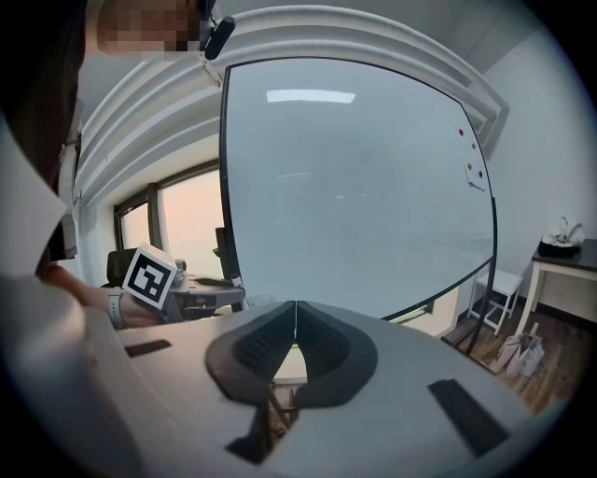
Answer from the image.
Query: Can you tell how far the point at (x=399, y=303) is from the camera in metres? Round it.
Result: About 0.34m.
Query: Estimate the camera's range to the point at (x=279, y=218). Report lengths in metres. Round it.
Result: About 0.31m.
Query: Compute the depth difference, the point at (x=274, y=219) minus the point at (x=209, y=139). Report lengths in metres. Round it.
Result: About -0.41m.
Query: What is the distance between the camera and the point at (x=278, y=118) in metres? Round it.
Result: About 0.30m.
